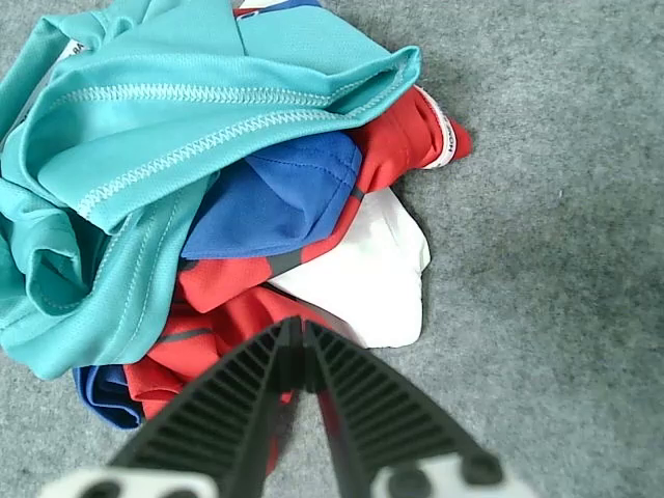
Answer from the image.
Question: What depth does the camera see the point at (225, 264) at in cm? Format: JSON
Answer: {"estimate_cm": 19.4}

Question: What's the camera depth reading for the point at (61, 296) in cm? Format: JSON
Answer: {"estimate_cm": 19.2}

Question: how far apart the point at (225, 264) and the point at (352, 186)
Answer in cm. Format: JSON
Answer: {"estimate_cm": 6.1}

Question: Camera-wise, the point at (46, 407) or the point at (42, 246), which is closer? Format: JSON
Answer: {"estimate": "point at (42, 246)"}

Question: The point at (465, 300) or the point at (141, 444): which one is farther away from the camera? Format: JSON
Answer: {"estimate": "point at (465, 300)"}

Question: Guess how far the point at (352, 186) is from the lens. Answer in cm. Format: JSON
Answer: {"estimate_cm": 18.9}

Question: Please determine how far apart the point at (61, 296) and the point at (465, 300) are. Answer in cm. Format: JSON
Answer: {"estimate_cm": 18.6}

